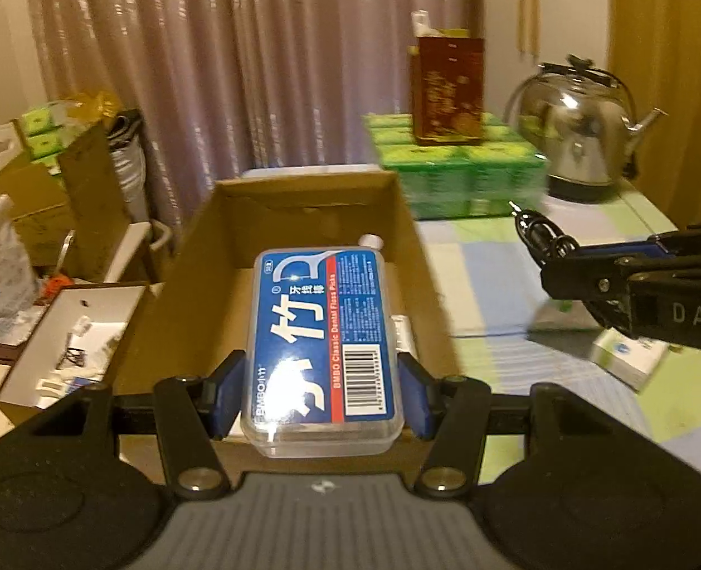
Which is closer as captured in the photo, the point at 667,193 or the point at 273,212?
the point at 273,212

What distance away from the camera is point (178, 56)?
1336 mm

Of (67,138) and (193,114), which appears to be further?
(193,114)

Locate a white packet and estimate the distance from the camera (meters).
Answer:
[627,356], 0.366 meters

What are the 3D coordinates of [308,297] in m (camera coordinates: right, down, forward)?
(-0.016, 0.005, 0.161)

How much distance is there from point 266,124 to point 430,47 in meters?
1.139

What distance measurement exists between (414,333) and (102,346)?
70.6 cm

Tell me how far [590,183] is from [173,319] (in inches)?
27.39

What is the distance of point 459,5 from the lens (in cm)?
130.6

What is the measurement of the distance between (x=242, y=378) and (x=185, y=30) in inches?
63.14

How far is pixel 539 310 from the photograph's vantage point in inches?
17.79

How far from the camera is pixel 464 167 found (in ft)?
1.892

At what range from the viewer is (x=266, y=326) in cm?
15.2

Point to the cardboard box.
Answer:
[437, 306]

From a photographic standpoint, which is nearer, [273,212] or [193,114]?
[273,212]

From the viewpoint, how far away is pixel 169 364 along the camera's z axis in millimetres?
326

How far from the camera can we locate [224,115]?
148.2 centimetres

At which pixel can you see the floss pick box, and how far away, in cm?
[326,339], 14.9 cm

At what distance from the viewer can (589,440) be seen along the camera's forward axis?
0.221ft

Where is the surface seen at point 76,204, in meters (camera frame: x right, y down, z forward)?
(-0.738, -0.214, 0.940)
